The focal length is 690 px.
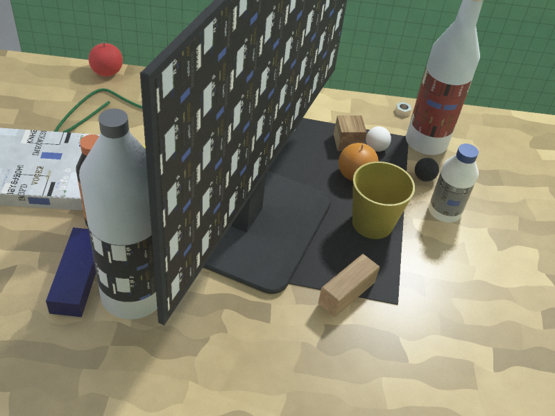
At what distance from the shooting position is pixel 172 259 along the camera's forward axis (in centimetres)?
72.3

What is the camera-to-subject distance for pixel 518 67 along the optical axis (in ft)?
5.180

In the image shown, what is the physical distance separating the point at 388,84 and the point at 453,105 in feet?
1.789

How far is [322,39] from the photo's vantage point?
3.244ft

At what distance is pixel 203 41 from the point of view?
0.598m

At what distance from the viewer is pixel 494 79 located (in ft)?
5.273

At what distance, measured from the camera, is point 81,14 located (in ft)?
5.139

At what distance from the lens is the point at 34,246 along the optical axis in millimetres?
983

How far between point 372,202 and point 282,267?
6.23 inches

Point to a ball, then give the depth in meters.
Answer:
[427, 169], 1.117 meters

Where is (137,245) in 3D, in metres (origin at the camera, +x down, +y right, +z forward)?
(0.044, -0.166, 0.809)

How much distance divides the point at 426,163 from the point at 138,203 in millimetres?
539

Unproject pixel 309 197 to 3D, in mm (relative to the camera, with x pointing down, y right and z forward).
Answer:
(-16, 51, 1080)

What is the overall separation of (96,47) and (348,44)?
600 mm

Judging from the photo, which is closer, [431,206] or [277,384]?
[277,384]

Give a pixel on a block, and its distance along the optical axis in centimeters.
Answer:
(349, 131), 114.7 centimeters

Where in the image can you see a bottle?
(455, 184)

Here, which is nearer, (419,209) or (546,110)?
(419,209)

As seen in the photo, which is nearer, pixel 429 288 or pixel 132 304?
pixel 132 304

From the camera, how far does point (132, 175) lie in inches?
29.24
